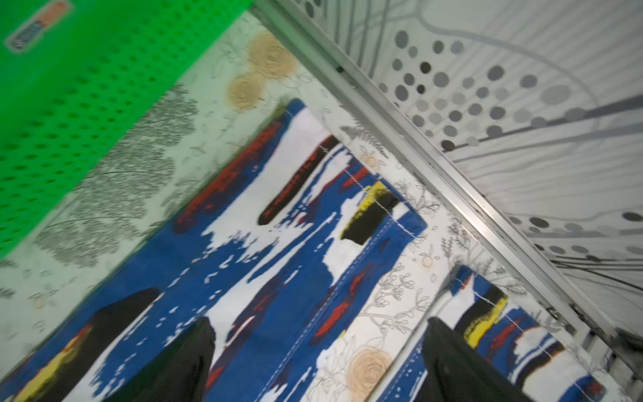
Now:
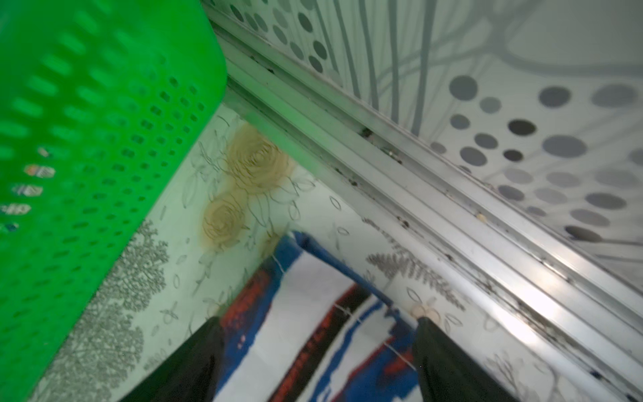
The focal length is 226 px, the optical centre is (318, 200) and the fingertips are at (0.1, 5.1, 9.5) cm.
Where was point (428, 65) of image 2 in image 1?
[386, 21]
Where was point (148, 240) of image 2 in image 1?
[180, 97]
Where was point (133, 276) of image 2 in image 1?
[165, 121]
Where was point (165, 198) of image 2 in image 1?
[196, 69]
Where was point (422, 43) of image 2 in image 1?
[385, 5]
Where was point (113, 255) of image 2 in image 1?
[152, 100]
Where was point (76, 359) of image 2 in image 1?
[108, 178]
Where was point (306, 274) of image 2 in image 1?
[303, 124]
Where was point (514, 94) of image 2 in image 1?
[423, 44]
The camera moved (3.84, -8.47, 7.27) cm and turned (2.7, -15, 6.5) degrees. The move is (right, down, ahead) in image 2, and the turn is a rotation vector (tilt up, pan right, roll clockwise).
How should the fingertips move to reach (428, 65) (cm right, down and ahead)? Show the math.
Same point in image 1: (386, 21)
Lens distortion: small, but non-square pixels can throw off triangulation
Estimated depth ~ 11.5 cm
Right of the camera ~ 5.6 cm
Down from the camera ~ -6.4 cm
From the fingertips = (right, down, depth) - fingertips = (5.6, -6.4, 11.5) - (0.1, 5.1, 9.5) = (5.5, -11.5, 2.0) cm
Between the fingers? no
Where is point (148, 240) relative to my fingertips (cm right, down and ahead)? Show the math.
Same point in image 1: (180, 97)
Lens distortion: small, but non-square pixels can throw off triangulation
Estimated depth ~ 14.5 cm
Right of the camera ~ -10.9 cm
Down from the camera ~ 2.4 cm
From the fingertips = (right, down, depth) - fingertips = (-10.9, 2.4, 14.5) - (0.1, 5.1, 9.5) = (-11.0, -2.7, 5.0) cm
Between the fingers? no
